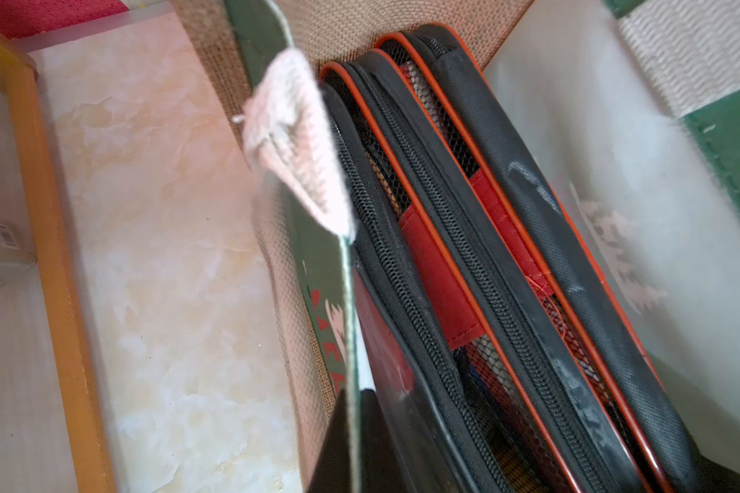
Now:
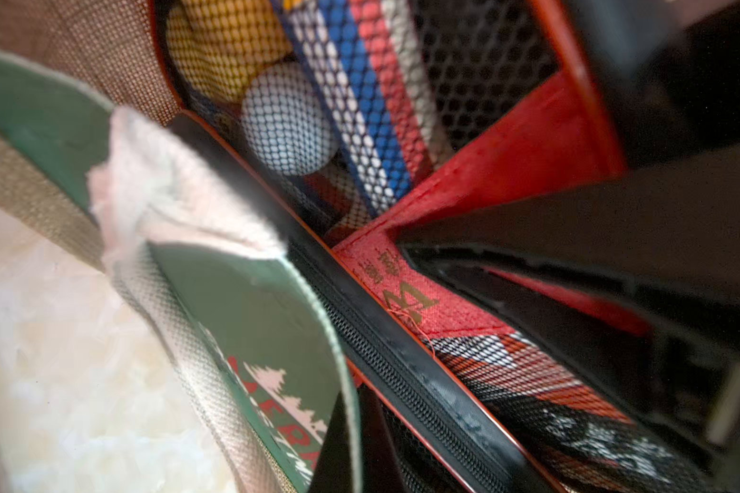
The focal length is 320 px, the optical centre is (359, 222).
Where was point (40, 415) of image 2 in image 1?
[143, 368]
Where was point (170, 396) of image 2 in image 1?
[256, 365]
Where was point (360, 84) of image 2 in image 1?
moved
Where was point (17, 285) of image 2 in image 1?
[129, 249]
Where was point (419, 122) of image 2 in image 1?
moved
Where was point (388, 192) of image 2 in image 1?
moved
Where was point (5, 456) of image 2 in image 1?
[112, 401]
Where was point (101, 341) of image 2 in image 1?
[197, 306]
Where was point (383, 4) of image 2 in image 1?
moved
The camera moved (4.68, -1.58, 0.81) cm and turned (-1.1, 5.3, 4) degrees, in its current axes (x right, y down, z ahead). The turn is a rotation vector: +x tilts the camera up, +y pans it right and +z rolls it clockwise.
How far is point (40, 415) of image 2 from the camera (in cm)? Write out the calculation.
In image 1: (143, 368)
Lens distortion: small, but non-square pixels can throw off triangulation
Depth by eye ~ 24.2 cm
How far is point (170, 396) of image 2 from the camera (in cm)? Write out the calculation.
In image 1: (256, 365)
Lens distortion: small, but non-square pixels can throw off triangulation
Depth by eye ~ 25.7 cm
